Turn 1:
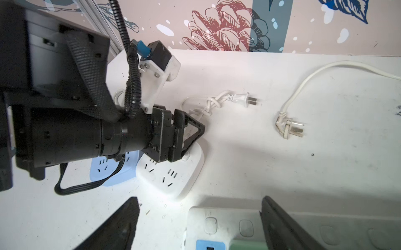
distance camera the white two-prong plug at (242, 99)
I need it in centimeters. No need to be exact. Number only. 30
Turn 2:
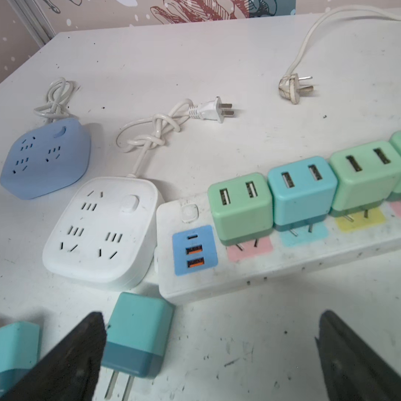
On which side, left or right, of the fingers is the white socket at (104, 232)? left
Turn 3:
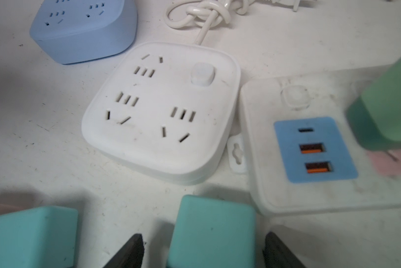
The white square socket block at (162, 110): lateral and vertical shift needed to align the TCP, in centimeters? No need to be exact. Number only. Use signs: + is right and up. [-2, 6]
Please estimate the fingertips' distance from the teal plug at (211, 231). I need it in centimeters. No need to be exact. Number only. 2
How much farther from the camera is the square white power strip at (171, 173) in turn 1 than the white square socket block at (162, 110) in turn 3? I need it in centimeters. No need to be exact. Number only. 11
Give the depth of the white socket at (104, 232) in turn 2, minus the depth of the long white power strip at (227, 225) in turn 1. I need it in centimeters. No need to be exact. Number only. 5
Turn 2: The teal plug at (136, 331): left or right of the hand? left
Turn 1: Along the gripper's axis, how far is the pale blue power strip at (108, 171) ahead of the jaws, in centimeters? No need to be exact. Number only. 12
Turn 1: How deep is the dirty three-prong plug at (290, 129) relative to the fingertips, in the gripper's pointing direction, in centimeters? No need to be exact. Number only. 14
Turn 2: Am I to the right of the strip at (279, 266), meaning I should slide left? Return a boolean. false
